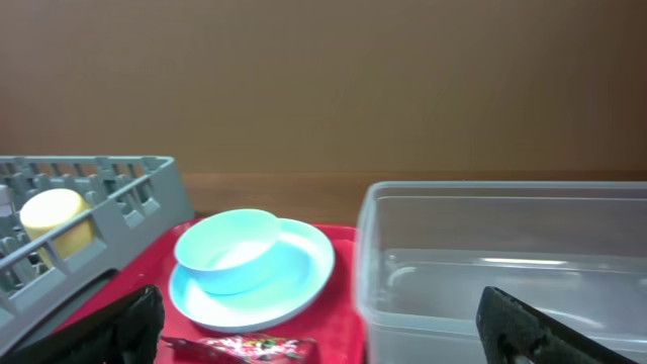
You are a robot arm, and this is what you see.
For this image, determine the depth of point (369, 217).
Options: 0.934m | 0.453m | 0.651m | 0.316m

0.316m

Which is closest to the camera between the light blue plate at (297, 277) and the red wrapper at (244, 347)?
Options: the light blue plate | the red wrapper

the red wrapper

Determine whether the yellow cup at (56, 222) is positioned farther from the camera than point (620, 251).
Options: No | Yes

Yes

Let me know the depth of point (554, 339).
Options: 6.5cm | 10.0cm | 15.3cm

6.5cm

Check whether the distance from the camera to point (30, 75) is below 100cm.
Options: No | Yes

Yes

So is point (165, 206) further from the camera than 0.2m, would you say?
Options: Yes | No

Yes

